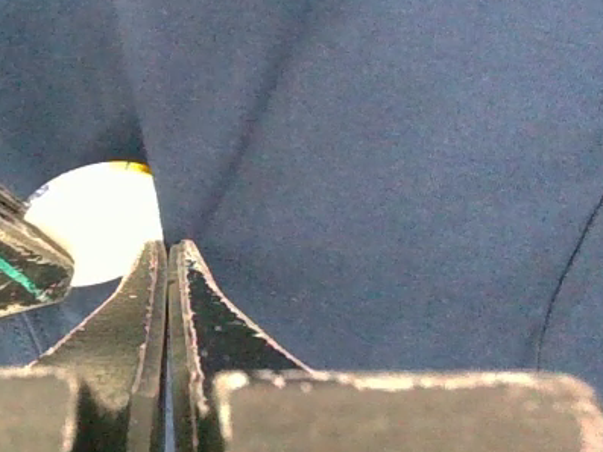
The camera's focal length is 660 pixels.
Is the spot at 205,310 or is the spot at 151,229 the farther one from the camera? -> the spot at 151,229
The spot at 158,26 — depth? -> about 171 mm
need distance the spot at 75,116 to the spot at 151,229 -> about 41 mm
